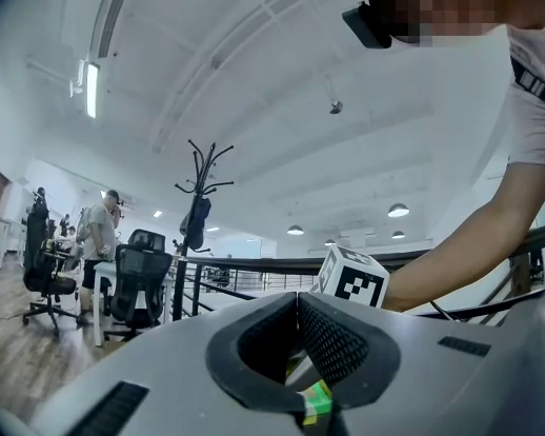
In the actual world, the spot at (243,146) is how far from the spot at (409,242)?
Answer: 7.76 metres
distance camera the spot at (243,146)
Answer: 3.80 metres
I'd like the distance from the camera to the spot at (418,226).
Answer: 5.18 metres
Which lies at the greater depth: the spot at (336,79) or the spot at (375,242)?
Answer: the spot at (375,242)
